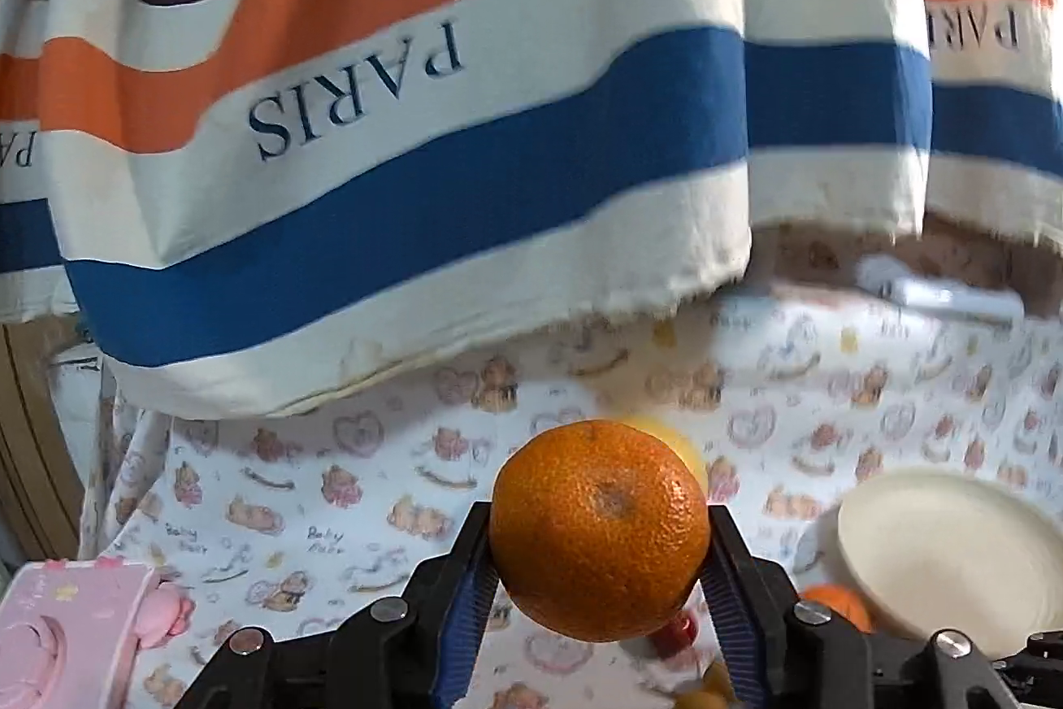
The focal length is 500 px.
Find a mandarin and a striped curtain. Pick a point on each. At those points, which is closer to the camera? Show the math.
Mandarin: at (599, 531), depth ≈ 9.4 cm
Striped curtain: at (434, 128), depth ≈ 21.3 cm
Depths: 9.4 < 21.3
Answer: mandarin
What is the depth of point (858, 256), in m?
0.411
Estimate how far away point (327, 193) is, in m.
0.219
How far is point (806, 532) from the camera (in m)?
0.317
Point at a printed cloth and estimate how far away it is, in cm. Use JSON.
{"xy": [337, 493], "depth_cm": 30.9}
